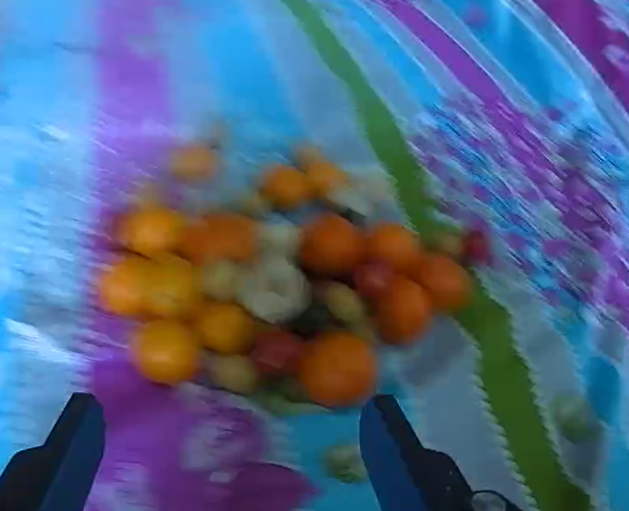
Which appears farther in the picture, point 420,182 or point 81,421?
point 420,182

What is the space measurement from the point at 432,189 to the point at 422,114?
0.124 metres

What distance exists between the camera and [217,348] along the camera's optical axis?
0.260 metres

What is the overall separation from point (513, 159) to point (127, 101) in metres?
0.395

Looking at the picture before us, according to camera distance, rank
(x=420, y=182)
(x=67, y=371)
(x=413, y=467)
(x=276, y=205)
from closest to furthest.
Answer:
(x=413, y=467) < (x=67, y=371) < (x=276, y=205) < (x=420, y=182)

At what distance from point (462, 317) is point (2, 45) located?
1.739ft

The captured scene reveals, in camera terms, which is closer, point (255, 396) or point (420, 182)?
point (255, 396)

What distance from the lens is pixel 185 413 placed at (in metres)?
0.244

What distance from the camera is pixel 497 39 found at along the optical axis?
2.170 ft

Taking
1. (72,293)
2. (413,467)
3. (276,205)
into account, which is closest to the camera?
(413,467)

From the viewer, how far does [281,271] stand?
263 millimetres

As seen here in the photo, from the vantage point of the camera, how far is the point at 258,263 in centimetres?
26.5

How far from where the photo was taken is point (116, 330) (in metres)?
0.266

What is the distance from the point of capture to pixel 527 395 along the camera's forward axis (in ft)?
1.012

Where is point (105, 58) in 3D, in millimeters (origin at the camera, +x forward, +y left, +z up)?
(450, 207, 208)

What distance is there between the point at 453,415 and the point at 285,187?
0.194 m

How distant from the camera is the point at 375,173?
1.296ft

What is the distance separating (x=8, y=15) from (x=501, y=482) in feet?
2.266

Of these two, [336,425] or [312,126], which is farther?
[312,126]

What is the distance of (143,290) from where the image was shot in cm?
25.3

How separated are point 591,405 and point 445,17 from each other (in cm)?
63.7

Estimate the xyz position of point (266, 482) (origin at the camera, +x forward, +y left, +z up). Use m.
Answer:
(0.234, 0.021, -0.116)

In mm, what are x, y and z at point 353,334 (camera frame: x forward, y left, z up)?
(270, -22, -43)
